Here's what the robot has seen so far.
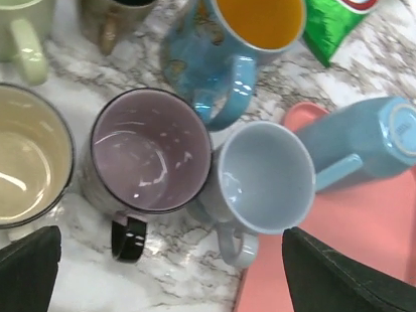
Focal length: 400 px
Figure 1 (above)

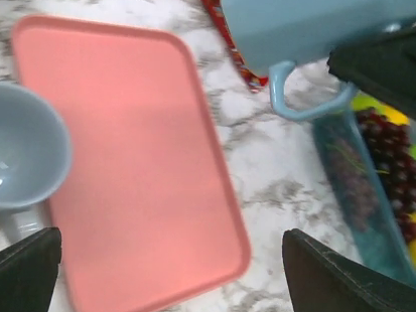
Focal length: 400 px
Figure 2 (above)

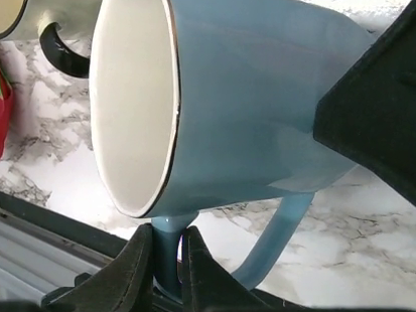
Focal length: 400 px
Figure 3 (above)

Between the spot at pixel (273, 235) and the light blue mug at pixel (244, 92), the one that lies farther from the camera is the spot at pixel (273, 235).
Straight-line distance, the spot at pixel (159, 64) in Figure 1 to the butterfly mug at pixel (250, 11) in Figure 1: 0.099 m.
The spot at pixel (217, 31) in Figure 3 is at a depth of 0.105 m.
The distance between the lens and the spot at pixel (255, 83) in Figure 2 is 0.578 m.
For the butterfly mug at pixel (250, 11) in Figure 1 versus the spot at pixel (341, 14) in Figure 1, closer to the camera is the butterfly mug at pixel (250, 11) in Figure 1.
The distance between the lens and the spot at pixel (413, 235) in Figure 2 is 0.642 m.
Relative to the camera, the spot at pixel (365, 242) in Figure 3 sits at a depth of 0.208 m.
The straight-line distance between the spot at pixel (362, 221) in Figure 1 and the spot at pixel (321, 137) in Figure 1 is 0.129 m.
